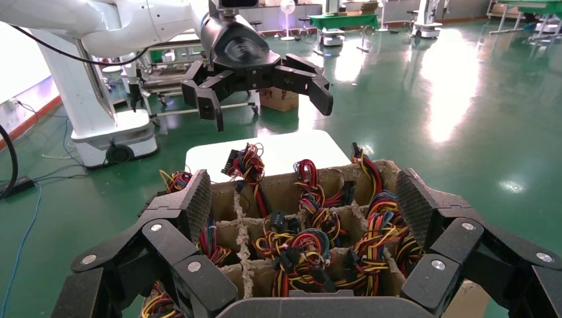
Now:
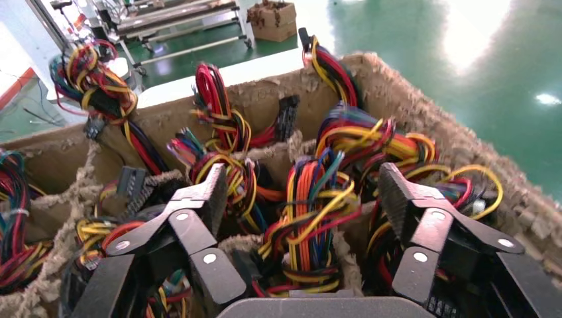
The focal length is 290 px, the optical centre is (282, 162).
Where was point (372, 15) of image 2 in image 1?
[363, 99]
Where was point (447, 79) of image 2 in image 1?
[426, 162]
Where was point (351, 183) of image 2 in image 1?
[394, 225]
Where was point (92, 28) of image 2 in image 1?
[129, 85]
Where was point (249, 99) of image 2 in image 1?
[323, 178]
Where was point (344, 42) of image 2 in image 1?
[337, 116]
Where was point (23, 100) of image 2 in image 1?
[34, 134]
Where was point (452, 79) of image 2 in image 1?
[429, 162]
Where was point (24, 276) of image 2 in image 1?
[219, 261]
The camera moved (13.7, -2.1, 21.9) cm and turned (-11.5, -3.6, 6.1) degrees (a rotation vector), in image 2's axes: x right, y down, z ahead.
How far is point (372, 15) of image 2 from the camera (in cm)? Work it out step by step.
Same point in image 1: (363, 99)
Lens distortion: small
With the camera's turn undone = (363, 99) rotated by (11.5, 3.6, -6.1) degrees = (378, 22)
Shift in y = 22 - 15 = 7 px, too small to triangulate
Depth: about 289.4 cm
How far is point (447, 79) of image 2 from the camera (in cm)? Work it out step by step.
Same point in image 1: (426, 162)
Lens distortion: small
With the camera's turn undone = (426, 162) rotated by (11.5, 3.6, -6.1) degrees = (450, 85)
Shift in y = 85 - 79 = 6 px, too small to triangulate
Depth: about 193.4 cm
